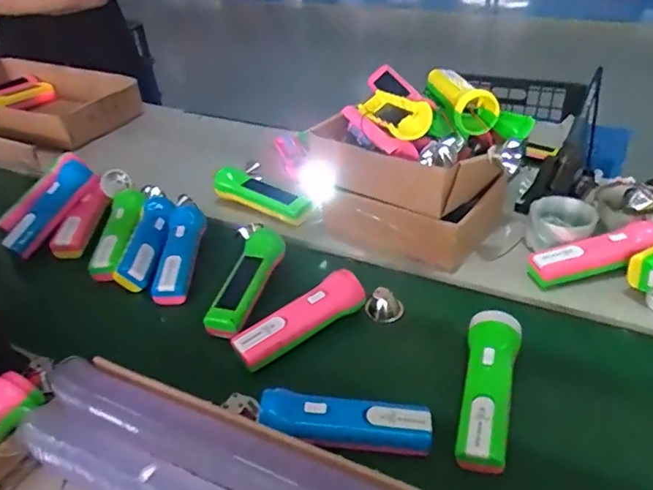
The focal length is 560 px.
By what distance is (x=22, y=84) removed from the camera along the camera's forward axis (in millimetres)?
1261

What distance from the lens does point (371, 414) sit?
0.507 m

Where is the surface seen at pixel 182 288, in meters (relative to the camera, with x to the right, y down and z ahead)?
(-0.180, 0.054, 0.692)

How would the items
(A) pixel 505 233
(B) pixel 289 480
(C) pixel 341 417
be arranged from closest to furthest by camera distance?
(B) pixel 289 480
(C) pixel 341 417
(A) pixel 505 233

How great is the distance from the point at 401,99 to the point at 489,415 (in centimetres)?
41.9

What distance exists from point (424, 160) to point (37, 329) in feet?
2.252

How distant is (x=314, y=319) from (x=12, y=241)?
0.465m

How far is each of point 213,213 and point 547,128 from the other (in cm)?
111.3

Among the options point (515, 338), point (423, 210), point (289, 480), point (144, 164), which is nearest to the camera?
point (289, 480)

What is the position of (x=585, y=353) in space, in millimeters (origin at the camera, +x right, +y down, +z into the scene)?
(281, 118, 605)

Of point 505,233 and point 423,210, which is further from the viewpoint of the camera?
point 505,233

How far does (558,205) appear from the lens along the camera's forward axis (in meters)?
0.753

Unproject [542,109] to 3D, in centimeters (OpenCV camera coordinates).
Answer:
(60.6, -38.0, 155.9)

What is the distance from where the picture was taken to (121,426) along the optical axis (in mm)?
499

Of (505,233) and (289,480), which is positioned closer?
(289,480)

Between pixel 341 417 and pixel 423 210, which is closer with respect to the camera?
pixel 341 417

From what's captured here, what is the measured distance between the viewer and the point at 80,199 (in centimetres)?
81.7

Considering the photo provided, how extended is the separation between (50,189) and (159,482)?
0.519m

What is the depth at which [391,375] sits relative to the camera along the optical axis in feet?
2.481

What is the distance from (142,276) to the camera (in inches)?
27.38

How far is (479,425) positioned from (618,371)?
7.90 inches

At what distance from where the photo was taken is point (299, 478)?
45.2 cm

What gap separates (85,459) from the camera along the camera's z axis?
0.486m
